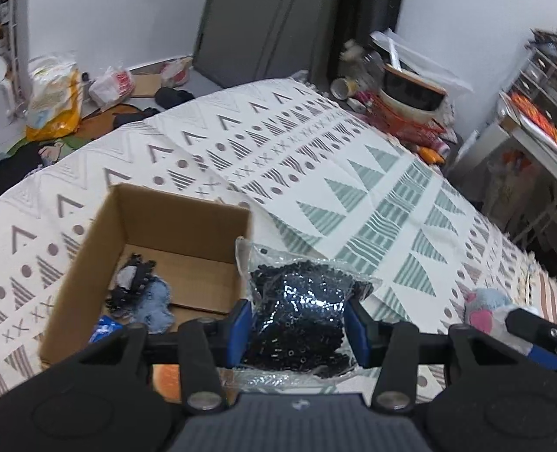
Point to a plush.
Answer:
(487,309)

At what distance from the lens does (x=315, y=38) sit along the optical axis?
74.3cm

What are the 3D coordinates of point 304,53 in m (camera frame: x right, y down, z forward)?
(0.100, -0.717, 1.204)

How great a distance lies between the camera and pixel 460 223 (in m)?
0.560

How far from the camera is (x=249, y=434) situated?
0.050 m

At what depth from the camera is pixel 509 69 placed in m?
0.746

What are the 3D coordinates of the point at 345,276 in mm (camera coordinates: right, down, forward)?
(34, 26, 161)

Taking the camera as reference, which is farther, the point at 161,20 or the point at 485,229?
the point at 161,20

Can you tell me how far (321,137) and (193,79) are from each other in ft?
3.888

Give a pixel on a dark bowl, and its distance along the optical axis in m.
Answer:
(412, 101), 0.643 m

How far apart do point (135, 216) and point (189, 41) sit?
59.46 inches

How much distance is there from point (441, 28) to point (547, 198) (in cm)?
66.0

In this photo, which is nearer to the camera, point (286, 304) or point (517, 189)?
point (286, 304)

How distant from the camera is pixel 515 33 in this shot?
0.669 metres

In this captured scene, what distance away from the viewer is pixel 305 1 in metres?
1.070

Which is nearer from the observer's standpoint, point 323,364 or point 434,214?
point 323,364

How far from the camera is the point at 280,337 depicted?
5.63 inches

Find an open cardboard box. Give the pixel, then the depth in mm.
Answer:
[82,270], 250 mm

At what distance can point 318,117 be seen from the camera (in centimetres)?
65.2

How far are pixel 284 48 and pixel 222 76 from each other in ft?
1.366
